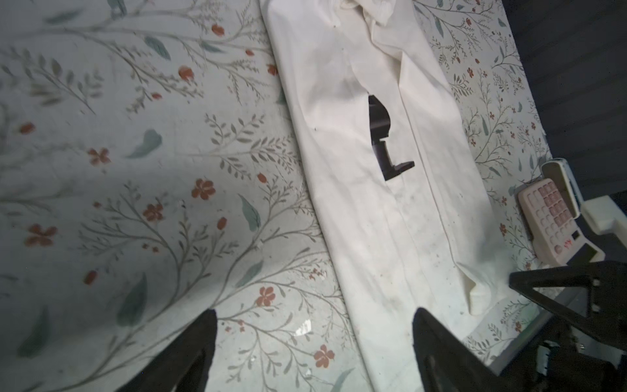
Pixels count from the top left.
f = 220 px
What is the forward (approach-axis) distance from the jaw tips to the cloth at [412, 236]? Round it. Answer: That'd be 15 centimeters.
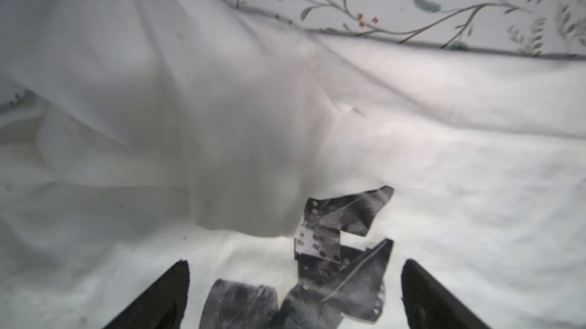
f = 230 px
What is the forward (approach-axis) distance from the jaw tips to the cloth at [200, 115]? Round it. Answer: That'd be 7 centimeters.
